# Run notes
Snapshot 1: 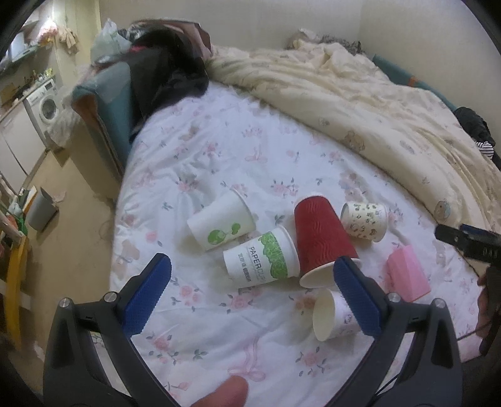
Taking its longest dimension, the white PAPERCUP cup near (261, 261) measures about three inches.
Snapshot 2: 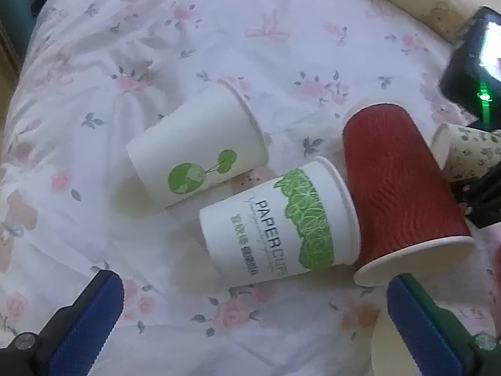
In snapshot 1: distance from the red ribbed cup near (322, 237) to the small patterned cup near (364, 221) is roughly four inches
